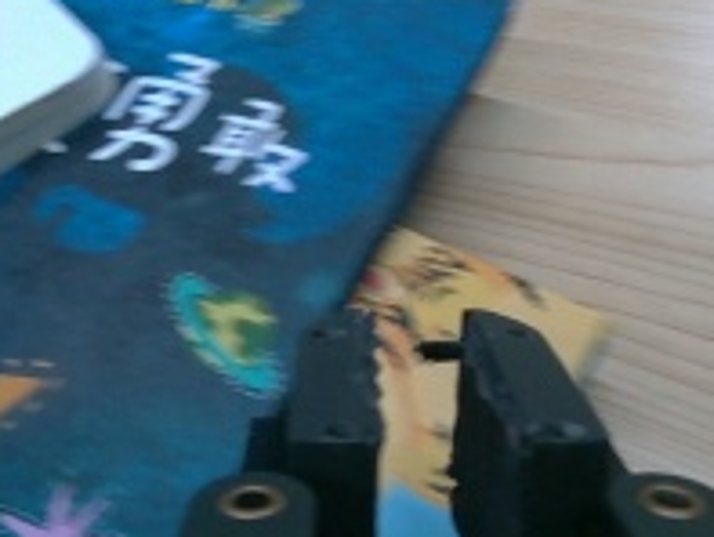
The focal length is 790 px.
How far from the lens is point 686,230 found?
173 mm

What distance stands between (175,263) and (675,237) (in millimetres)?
106

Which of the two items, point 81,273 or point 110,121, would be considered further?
point 110,121

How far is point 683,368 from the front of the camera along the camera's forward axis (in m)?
0.15

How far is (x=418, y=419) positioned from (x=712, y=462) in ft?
0.19

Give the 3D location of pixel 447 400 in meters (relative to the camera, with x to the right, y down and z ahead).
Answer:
(0.016, 0.023, 0.135)

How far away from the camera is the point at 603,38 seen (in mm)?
211

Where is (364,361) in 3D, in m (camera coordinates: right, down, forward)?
(0.001, 0.010, 0.086)

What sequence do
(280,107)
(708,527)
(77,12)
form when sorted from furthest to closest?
1. (77,12)
2. (280,107)
3. (708,527)

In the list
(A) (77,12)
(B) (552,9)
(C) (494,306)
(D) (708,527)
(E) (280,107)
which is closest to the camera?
(D) (708,527)

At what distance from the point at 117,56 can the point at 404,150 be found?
0.250 feet

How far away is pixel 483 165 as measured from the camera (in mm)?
192

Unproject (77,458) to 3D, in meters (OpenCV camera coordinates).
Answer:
(-0.046, 0.032, 0.128)

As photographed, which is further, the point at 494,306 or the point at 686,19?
the point at 686,19

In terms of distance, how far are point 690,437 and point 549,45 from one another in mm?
112

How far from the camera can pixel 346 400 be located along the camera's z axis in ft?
0.26

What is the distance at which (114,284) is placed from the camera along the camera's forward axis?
0.488ft

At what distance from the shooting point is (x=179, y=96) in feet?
0.58

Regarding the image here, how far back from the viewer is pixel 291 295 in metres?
0.14

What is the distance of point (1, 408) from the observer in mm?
136

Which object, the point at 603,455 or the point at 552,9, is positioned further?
the point at 552,9

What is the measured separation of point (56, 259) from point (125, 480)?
0.05 metres

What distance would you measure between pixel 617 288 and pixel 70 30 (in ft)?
0.43
